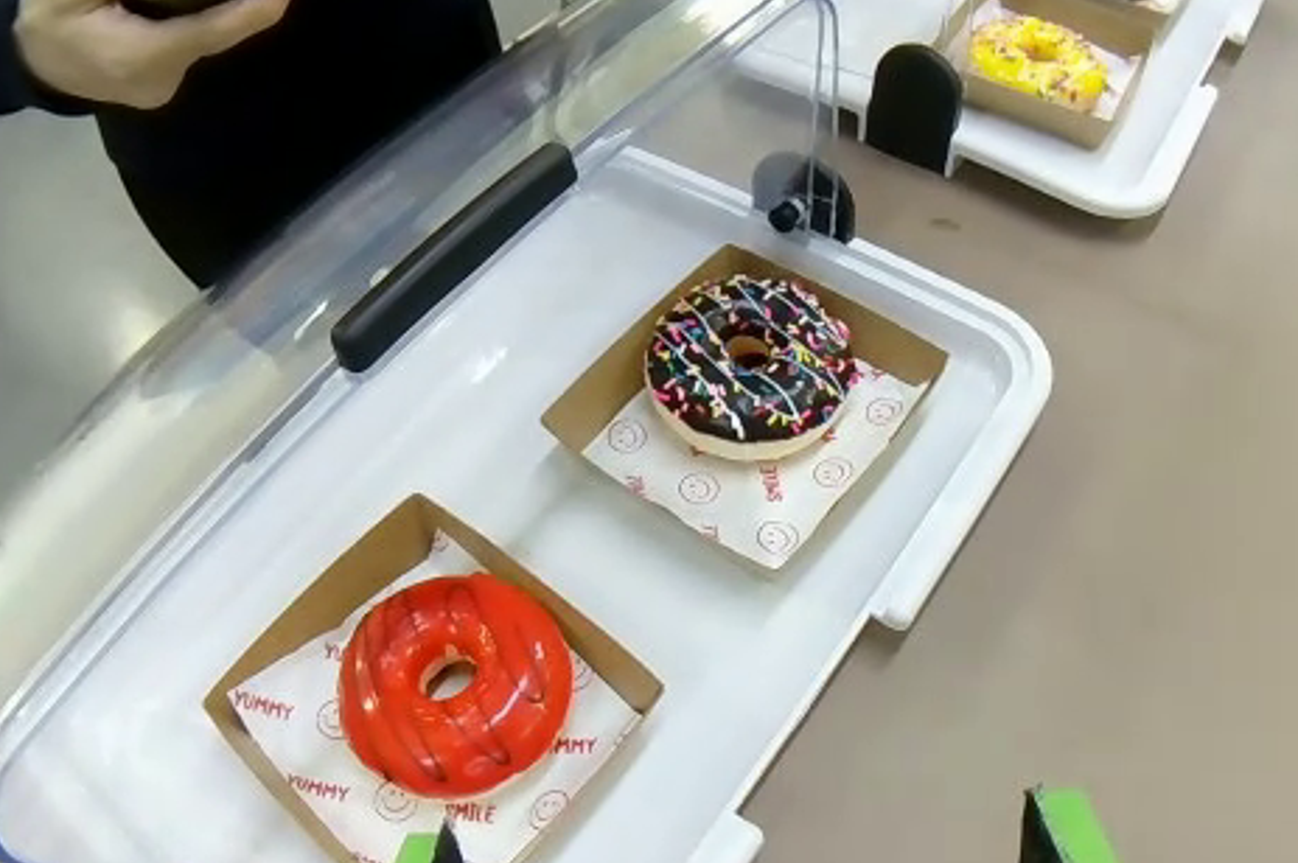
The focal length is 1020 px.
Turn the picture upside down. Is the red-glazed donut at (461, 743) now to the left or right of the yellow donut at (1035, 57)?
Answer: right
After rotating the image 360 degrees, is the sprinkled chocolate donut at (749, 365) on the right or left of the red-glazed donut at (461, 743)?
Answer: right
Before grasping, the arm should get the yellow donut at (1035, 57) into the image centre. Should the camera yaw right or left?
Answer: right
